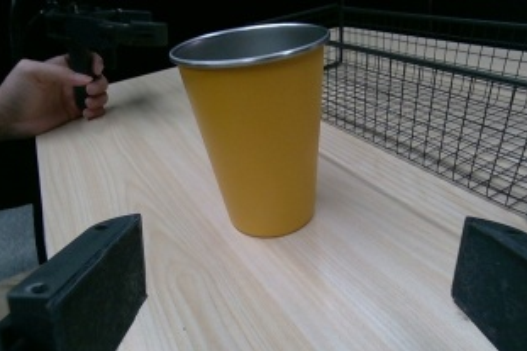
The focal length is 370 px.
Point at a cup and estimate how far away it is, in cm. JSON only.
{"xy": [248, 66], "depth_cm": 16.4}
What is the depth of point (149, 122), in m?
0.432
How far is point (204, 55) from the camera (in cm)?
22.3
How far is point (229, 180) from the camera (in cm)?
21.3
